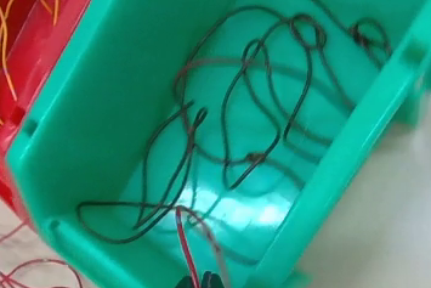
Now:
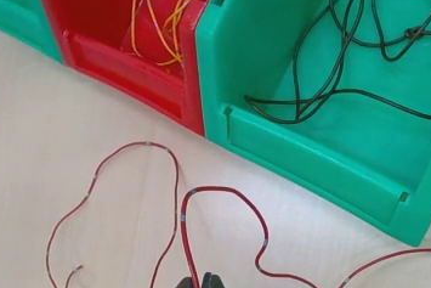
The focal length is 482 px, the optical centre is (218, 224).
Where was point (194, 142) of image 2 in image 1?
hidden
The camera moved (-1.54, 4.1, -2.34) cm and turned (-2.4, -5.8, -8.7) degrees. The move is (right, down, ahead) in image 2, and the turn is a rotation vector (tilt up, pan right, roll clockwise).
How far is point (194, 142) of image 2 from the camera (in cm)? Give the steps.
Match in image 1: hidden, so can't triangulate
Depth by eye ≈ 29.6 cm
